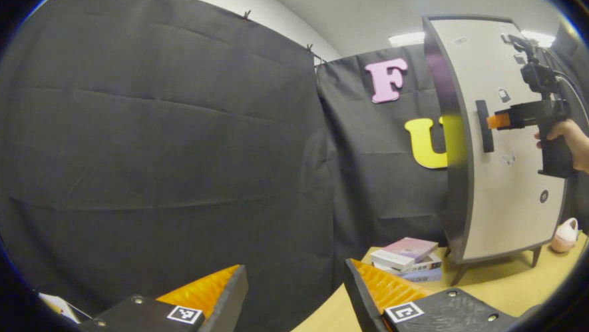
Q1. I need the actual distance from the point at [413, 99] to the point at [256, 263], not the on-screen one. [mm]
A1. 1362 millimeters.

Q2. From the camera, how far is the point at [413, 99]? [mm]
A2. 1129 millimeters.

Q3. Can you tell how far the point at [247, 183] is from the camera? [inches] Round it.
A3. 35 inches.

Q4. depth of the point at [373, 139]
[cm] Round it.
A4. 123 centimeters.

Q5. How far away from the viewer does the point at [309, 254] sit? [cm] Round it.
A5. 112 centimeters.

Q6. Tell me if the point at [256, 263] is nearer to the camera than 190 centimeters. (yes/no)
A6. Yes.

